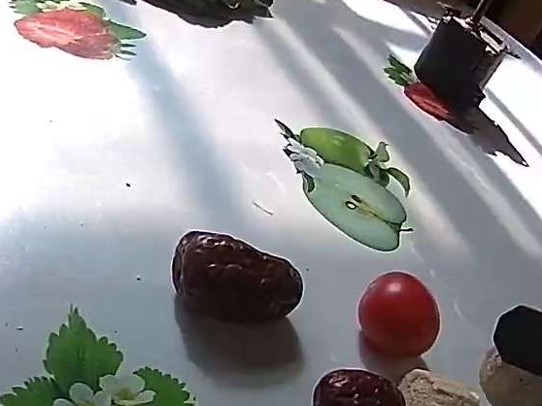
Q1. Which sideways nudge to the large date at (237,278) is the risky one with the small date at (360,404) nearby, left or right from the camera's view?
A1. Right.

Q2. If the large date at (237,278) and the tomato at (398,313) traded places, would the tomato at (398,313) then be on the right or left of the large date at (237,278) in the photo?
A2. Left.

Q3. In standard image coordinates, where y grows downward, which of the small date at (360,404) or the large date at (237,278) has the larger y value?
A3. The small date.

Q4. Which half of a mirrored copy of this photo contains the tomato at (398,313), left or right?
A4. Left.

